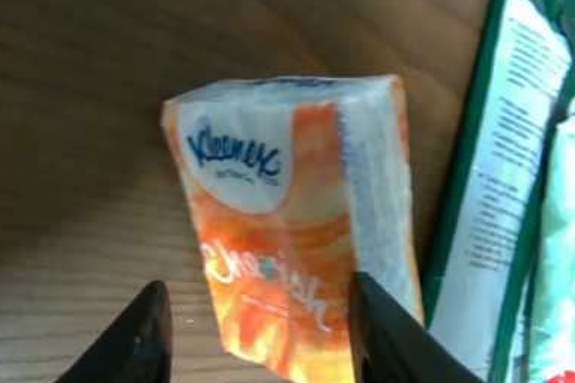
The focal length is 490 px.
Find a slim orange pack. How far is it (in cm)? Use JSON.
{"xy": [289, 144], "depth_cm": 9.6}
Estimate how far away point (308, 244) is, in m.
0.103
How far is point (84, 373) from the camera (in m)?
0.062
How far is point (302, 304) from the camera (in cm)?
10.9
